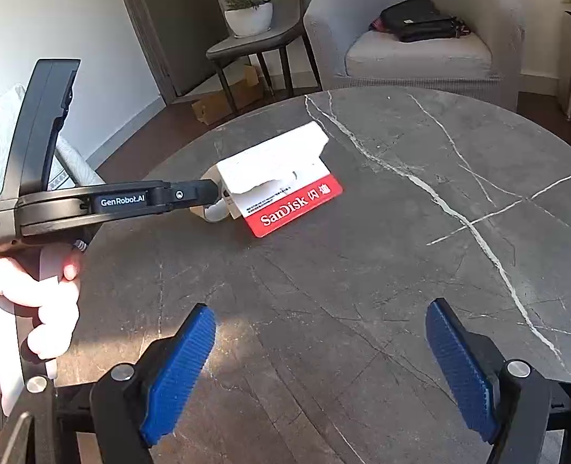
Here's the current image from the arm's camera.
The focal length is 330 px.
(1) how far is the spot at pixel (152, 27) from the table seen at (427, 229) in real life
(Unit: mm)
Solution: I get 2479 millimeters.
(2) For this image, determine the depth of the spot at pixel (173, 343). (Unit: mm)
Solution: Approximately 91 millimeters.
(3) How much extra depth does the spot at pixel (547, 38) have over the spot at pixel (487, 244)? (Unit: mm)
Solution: By about 756 millimeters.
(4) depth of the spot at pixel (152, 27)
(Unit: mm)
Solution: 1893 millimeters from the camera.
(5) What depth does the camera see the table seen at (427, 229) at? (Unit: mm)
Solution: 198 millimeters, roughly.
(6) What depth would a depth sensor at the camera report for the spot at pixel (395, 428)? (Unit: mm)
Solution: The spot at pixel (395, 428) sits about 125 millimeters away.
